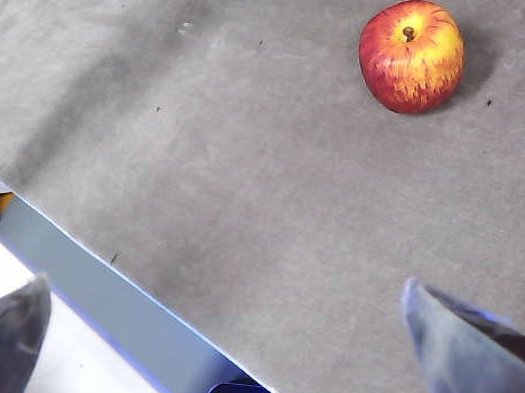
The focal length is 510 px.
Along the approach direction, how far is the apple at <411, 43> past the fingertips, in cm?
24.8
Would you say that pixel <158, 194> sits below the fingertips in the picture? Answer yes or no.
No
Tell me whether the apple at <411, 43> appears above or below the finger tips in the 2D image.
Above
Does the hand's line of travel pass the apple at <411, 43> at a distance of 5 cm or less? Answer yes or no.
No
